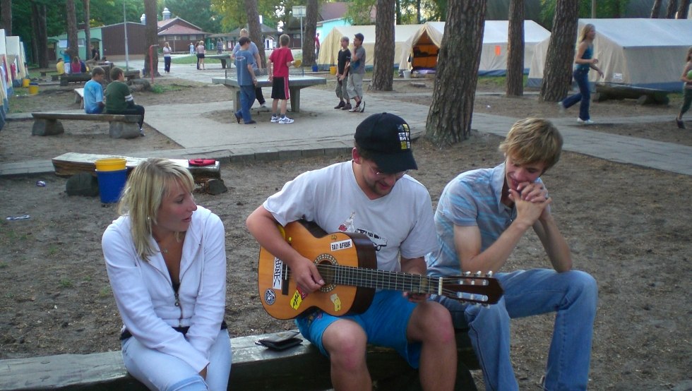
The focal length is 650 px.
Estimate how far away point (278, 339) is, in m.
2.922
